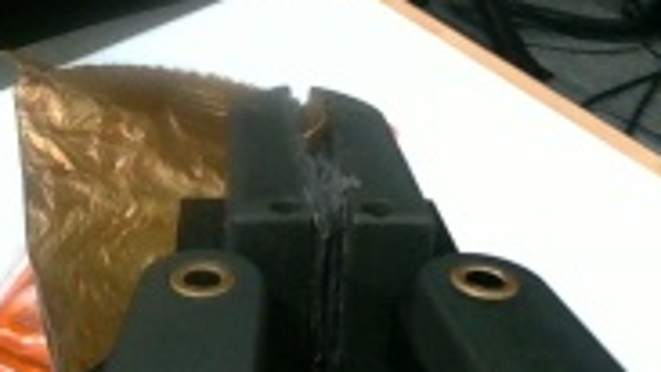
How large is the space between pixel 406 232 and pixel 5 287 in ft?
1.248

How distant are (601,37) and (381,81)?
1251 millimetres

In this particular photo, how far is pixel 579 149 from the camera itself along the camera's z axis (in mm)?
524

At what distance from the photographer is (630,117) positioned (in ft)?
4.994

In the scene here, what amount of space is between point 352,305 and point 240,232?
14 millimetres

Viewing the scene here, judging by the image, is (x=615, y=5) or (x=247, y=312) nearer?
(x=247, y=312)

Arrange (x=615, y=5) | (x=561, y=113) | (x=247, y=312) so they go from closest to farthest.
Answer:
(x=247, y=312)
(x=561, y=113)
(x=615, y=5)

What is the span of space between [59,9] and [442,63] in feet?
2.992

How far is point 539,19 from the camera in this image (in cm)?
165.4

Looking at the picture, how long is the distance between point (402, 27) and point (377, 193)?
1.798ft

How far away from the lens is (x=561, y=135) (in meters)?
0.532

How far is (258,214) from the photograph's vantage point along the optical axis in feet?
0.265

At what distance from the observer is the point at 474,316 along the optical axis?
0.232 feet

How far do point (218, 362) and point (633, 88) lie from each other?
1.639m

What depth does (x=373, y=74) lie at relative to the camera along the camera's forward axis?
575 millimetres

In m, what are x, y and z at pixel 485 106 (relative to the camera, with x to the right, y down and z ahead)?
(0.104, -0.055, 0.552)

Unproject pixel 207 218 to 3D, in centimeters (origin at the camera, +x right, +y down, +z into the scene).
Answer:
(-1.5, 0.4, 9.3)

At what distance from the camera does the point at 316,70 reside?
0.576 meters

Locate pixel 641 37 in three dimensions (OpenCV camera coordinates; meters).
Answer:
(0.631, -0.308, 1.698)

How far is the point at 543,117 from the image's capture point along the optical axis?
0.545 meters

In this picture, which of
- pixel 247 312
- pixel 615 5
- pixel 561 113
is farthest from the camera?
pixel 615 5

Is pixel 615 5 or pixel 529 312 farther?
pixel 615 5

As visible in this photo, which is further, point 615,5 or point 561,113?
point 615,5
